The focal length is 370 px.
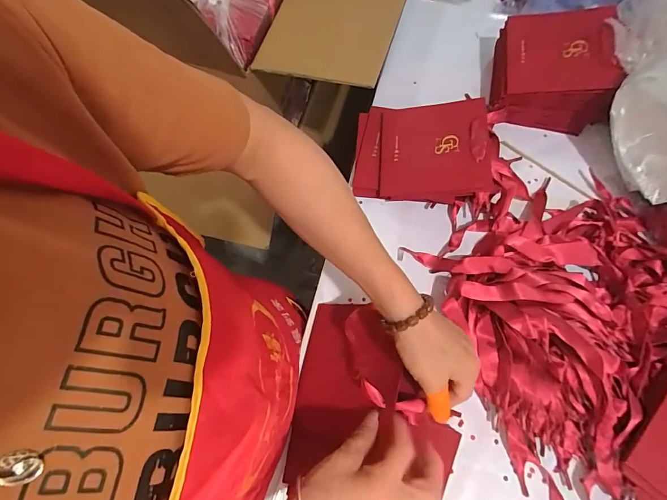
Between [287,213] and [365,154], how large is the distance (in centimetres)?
25.5

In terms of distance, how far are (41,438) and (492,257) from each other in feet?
1.45

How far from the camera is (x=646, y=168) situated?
0.47 metres

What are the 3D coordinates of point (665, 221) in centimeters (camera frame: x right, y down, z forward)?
(44.4, -3.9, 49.0)

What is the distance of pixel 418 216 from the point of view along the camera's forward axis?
53.1cm

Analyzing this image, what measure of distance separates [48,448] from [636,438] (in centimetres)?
49.9

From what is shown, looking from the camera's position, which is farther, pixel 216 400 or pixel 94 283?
pixel 216 400

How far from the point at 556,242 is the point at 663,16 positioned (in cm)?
30.7

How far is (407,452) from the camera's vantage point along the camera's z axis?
11.58 inches

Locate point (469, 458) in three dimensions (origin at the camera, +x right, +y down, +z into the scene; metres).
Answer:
(0.151, 0.230, 0.406)

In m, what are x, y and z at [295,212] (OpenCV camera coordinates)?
(-0.033, -0.032, 0.314)

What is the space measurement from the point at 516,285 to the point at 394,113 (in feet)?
0.98

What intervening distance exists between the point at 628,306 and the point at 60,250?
551mm

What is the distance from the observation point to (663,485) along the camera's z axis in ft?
1.16

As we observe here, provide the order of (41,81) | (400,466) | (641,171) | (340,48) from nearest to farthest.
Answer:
(41,81), (400,466), (641,171), (340,48)

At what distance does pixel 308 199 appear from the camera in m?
0.30

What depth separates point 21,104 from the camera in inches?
5.82

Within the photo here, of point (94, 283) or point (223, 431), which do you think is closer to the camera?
point (94, 283)

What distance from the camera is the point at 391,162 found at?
51.1 cm

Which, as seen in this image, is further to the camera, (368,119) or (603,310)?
(368,119)

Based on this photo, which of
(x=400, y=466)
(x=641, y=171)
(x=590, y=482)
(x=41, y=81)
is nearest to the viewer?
(x=41, y=81)

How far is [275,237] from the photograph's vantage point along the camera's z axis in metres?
1.42

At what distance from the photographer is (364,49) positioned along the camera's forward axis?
2.385 ft
